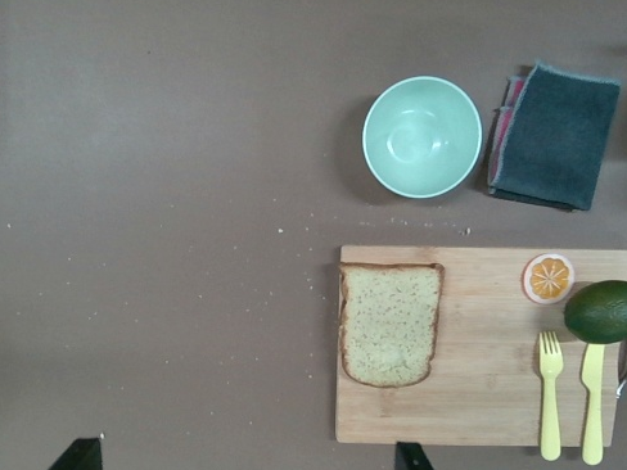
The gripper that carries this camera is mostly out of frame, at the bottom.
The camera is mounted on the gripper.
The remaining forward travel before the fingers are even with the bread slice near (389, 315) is 38.6 cm.
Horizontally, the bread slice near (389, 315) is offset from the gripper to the right.
